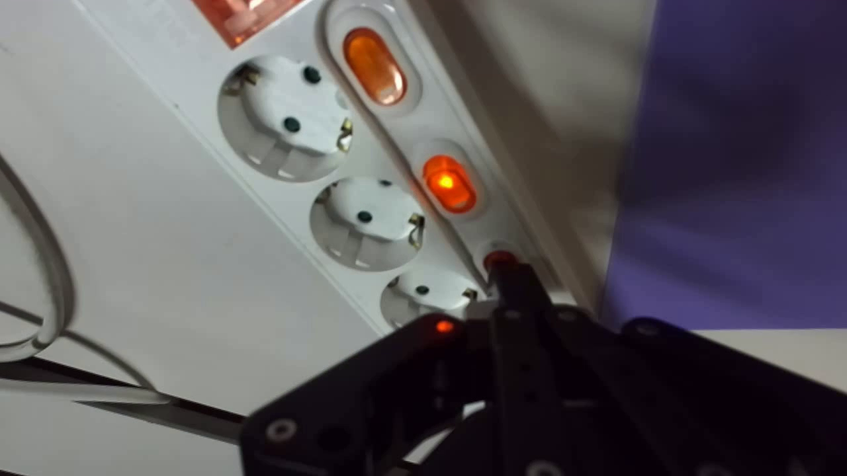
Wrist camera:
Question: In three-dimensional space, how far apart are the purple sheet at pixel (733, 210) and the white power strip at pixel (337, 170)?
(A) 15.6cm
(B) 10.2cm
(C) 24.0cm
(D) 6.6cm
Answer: A

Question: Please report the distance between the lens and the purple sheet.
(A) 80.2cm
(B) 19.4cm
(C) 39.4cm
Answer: B

